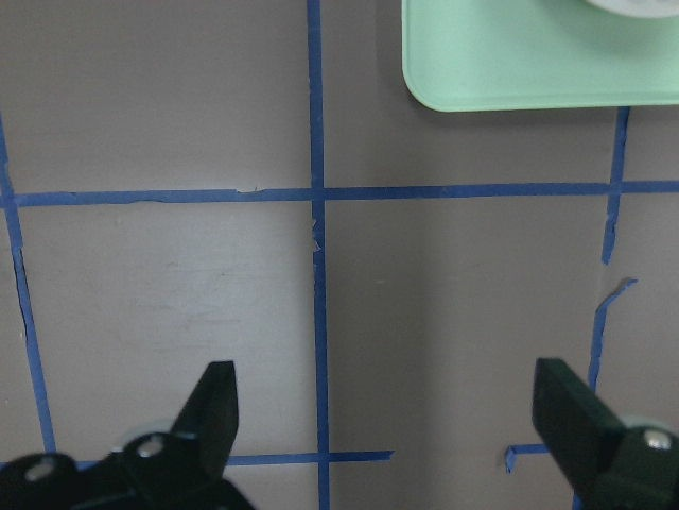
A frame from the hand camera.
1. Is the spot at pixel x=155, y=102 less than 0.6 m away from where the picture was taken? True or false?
true
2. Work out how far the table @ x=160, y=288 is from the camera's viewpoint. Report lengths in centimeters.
40.9 cm
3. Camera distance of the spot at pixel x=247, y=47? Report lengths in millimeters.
368 mm
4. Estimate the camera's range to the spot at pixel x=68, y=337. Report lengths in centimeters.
41.6 cm
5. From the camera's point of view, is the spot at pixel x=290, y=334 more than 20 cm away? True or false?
true
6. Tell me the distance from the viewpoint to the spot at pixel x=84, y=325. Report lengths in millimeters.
414 mm
